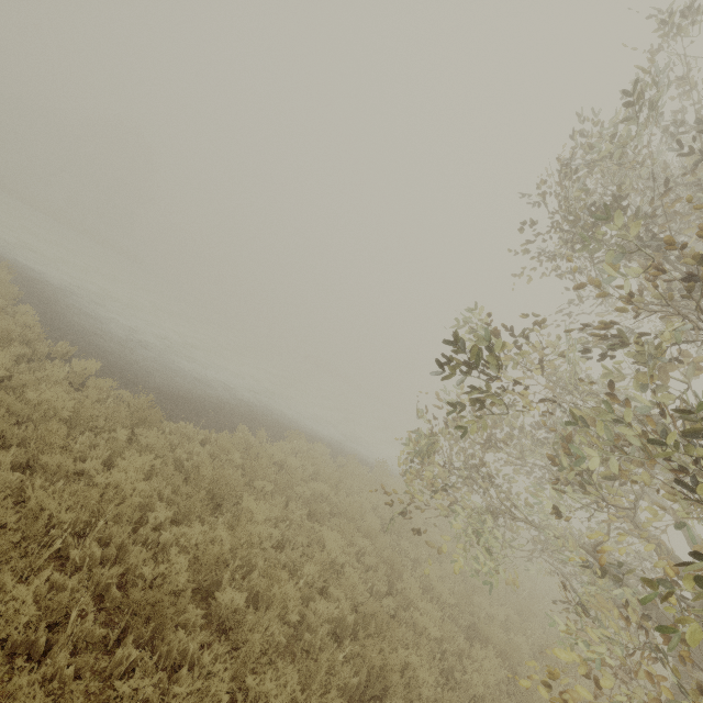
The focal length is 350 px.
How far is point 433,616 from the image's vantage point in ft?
22.0

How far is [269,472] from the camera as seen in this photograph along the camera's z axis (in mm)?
8367

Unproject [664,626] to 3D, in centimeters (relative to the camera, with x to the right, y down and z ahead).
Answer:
(218, 192, 245)

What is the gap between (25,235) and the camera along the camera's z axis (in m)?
23.2

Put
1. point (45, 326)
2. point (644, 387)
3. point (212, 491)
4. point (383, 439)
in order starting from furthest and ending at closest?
point (383, 439), point (45, 326), point (212, 491), point (644, 387)

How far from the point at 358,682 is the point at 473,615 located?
4766mm

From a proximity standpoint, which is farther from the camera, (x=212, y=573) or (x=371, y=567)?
(x=371, y=567)

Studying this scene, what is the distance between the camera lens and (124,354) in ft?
39.7

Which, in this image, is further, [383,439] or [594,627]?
[383,439]

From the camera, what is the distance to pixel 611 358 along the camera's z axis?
3.74 meters

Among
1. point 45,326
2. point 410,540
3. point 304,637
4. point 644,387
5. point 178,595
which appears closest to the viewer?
point 644,387

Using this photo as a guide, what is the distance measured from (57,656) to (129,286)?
30.3m

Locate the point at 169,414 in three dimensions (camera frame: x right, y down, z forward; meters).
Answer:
(-4.95, 1.72, 9.56)

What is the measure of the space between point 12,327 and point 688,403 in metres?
11.6

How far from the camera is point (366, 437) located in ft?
79.2

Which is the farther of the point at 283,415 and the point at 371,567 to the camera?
the point at 283,415

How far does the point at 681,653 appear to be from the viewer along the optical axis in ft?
10.7

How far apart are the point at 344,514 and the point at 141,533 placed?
5126 millimetres
